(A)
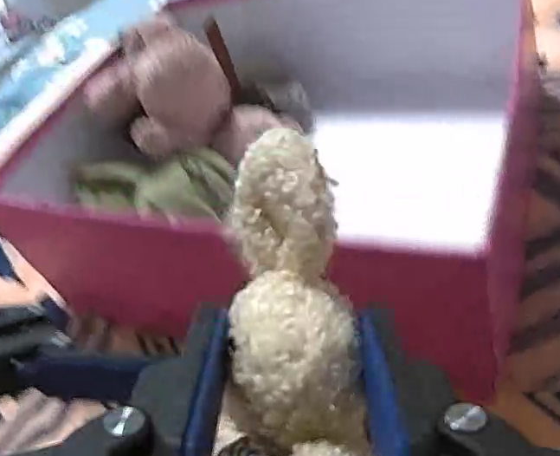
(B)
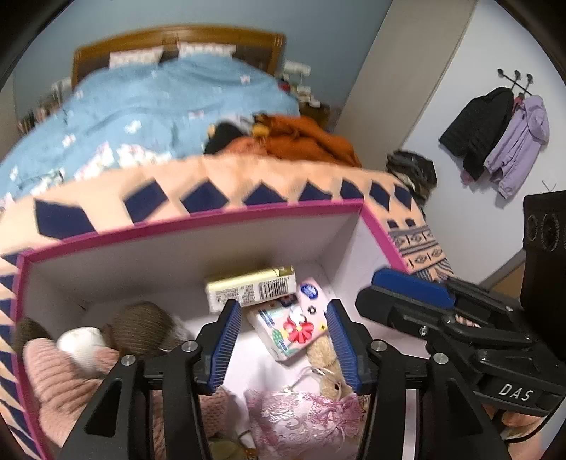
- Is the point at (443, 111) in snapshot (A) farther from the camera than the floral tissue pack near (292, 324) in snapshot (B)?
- yes
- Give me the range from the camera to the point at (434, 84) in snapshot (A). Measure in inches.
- 14.4 inches
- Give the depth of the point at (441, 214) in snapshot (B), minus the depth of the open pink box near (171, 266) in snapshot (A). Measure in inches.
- 38.3 inches
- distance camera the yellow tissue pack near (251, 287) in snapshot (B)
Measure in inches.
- 6.7 inches
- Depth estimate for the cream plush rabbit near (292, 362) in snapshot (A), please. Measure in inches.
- 4.1 inches
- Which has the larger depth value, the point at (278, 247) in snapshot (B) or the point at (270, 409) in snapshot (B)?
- the point at (278, 247) in snapshot (B)
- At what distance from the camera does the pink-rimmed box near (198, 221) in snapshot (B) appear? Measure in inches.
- 5.0 inches
